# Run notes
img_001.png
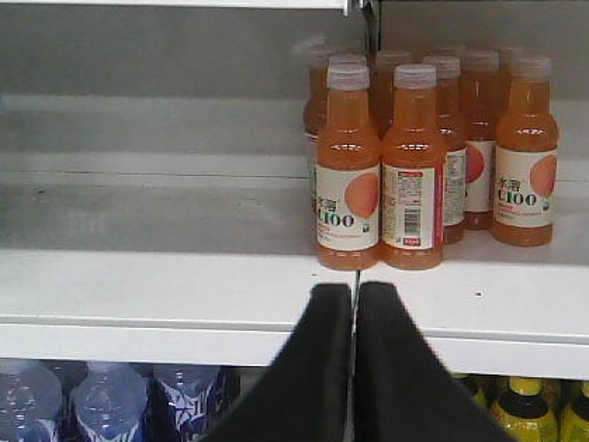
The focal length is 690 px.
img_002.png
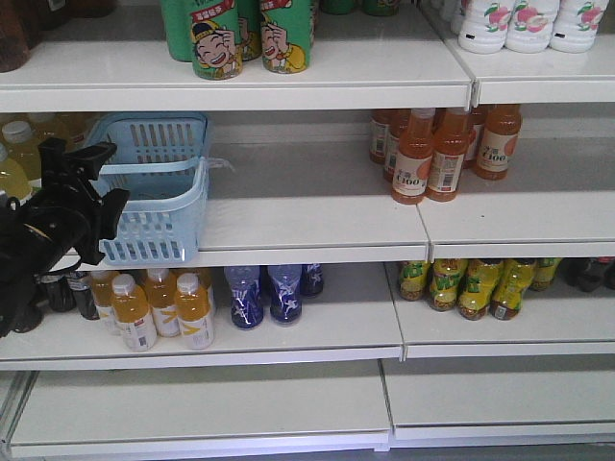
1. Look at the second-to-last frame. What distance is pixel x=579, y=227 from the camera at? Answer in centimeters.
76.4
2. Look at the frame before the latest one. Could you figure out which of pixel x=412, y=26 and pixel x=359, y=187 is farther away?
pixel x=412, y=26
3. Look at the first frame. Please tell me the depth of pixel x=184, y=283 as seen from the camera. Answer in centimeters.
67.8
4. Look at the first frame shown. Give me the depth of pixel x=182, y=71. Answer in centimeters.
88.7
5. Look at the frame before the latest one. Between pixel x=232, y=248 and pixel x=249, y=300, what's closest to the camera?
pixel x=249, y=300
